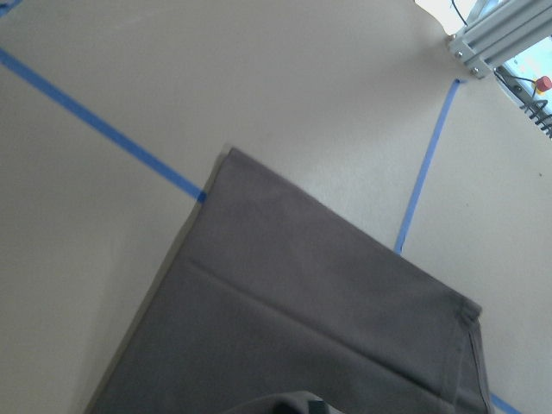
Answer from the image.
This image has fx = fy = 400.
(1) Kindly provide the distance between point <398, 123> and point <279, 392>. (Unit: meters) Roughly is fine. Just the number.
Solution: 0.32
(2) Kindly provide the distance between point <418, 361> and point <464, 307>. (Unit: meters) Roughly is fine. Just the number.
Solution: 0.09
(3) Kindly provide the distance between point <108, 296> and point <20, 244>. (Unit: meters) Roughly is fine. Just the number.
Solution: 0.07
